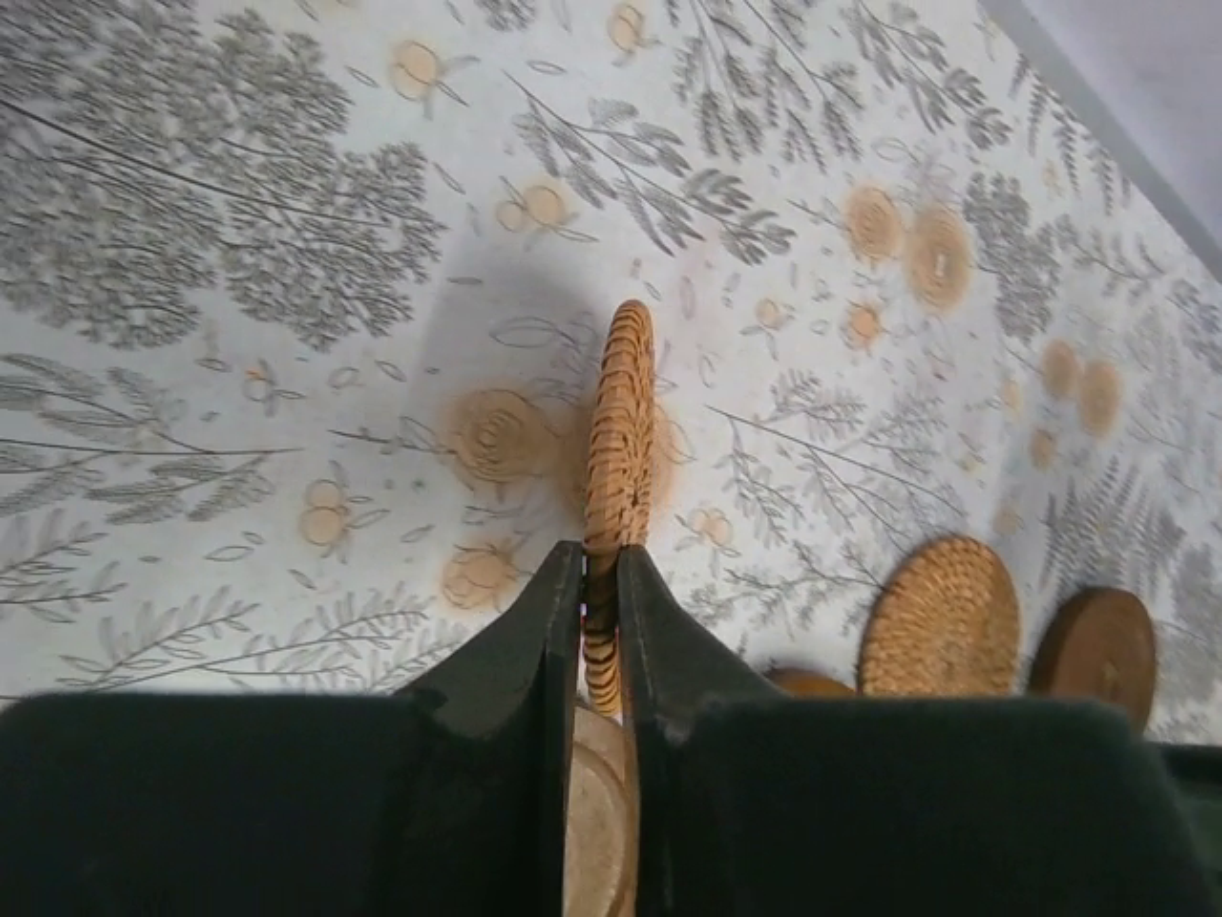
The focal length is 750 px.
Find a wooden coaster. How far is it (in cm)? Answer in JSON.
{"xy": [1096, 654], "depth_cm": 38.0}
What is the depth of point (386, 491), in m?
0.194
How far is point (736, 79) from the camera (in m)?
0.243
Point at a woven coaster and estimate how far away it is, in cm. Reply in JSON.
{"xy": [617, 472], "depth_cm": 14.0}
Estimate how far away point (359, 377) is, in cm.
18.8
